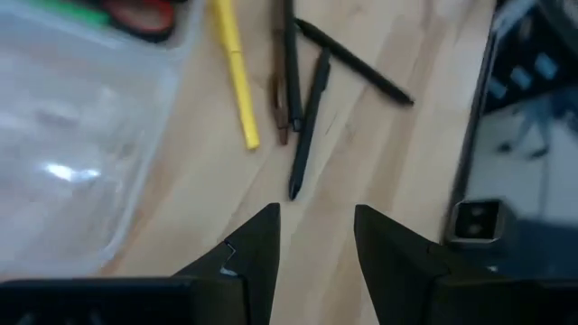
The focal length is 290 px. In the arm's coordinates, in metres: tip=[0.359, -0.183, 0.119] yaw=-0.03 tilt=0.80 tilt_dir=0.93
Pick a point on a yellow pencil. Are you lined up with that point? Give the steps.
Yellow pencil: at (241, 82)
Going straight down, the gripper lands at: (227, 230)
Gap right in the picture ≈ 0.002 m
Gap up in the picture ≈ 0.109 m
Picture right, in the arm's axes = (cos(yaw), sin(yaw)) = (cos(-0.03), sin(-0.03)) = (1.000, -0.030)
Picture up, in the arm's axes = (-sin(yaw), cos(yaw)) = (0.030, 1.000)
Move = gap right × picture right + gap up × picture up = 0.002 × (1.000, -0.030) + 0.109 × (0.030, 1.000) = (0.005, 0.109) m
Target = tip + move = (0.359, -0.183) + (0.005, 0.109) = (0.364, -0.074) m
Length of the move = √(0.005² + 0.109²) = 0.109 m
Lined up (within 0.02 m)? 0.109 ≥ 0.02, so no
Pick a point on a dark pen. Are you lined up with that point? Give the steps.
Dark pen: at (323, 67)
Going straight down, the gripper lands at: (227, 230)
Gap right in the picture ≈ 0.075 m
Gap up in the picture ≈ 0.143 m
Picture right, in the arm's axes = (cos(yaw), sin(yaw)) = (cos(-0.03), sin(-0.03)) = (1.000, -0.030)
Picture up, in the arm's axes = (-sin(yaw), cos(yaw)) = (0.030, 1.000)
Move = gap right × picture right + gap up × picture up = 0.075 × (1.000, -0.030) + 0.143 × (0.030, 1.000) = (0.079, 0.141) m
Target = tip + move = (0.359, -0.183) + (0.079, 0.141) = (0.438, -0.042) m
Length of the move = √(0.079² + 0.141²) = 0.162 m
Lined up (within 0.02 m)? 0.162 ≥ 0.02, so no
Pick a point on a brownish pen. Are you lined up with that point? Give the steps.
Brownish pen: at (277, 79)
Going straight down, the gripper lands at: (227, 230)
Gap right in the picture ≈ 0.031 m
Gap up in the picture ≈ 0.120 m
Picture right, in the arm's axes = (cos(yaw), sin(yaw)) = (cos(-0.03), sin(-0.03)) = (1.000, -0.030)
Picture up, in the arm's axes = (-sin(yaw), cos(yaw)) = (0.030, 1.000)
Move = gap right × picture right + gap up × picture up = 0.031 × (1.000, -0.030) + 0.120 × (0.030, 1.000) = (0.035, 0.119) m
Target = tip + move = (0.359, -0.183) + (0.035, 0.119) = (0.394, -0.064) m
Length of the move = √(0.035² + 0.119²) = 0.124 m
Lined up (within 0.02 m)? 0.124 ≥ 0.02, so no
